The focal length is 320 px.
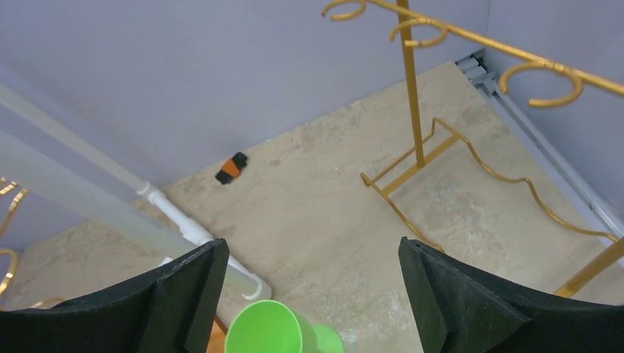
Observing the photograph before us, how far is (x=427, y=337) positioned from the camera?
11.4 cm

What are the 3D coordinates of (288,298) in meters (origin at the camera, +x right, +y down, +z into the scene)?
(-0.046, 0.183, 0.494)

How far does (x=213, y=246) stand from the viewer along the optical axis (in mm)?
127

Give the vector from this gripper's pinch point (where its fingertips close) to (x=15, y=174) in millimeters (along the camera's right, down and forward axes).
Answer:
(-212, -31, 75)

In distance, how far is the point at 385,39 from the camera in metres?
0.565

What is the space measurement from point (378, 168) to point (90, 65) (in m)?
0.492

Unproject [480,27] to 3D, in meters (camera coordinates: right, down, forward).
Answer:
(0.303, -0.285, 0.587)

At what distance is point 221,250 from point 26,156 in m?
0.195

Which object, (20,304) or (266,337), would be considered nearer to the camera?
(266,337)

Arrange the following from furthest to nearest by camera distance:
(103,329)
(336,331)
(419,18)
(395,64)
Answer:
1. (395,64)
2. (336,331)
3. (419,18)
4. (103,329)

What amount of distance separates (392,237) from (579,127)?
1.014ft

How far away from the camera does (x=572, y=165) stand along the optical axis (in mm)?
486

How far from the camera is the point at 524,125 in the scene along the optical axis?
1.730ft

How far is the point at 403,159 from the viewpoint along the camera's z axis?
548 mm

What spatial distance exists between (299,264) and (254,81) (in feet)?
1.085

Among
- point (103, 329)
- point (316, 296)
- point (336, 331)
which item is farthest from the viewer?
point (316, 296)

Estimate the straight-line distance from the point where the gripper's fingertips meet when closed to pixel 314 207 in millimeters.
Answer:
414

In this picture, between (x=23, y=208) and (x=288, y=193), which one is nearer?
(x=288, y=193)

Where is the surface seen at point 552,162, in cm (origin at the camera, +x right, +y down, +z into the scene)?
(36.2, -2.8, 48.6)

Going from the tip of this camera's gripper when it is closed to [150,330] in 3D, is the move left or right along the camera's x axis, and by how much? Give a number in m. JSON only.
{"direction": "left", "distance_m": 0.039}

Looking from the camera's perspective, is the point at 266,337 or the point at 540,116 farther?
the point at 540,116

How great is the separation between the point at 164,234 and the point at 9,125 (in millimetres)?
455

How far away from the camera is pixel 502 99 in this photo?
1.847 ft

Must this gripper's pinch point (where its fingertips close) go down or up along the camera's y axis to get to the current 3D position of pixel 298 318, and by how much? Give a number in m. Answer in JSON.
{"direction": "down", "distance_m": 0.108}

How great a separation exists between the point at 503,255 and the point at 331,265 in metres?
0.241

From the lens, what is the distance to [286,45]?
0.535 meters

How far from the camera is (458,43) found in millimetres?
605
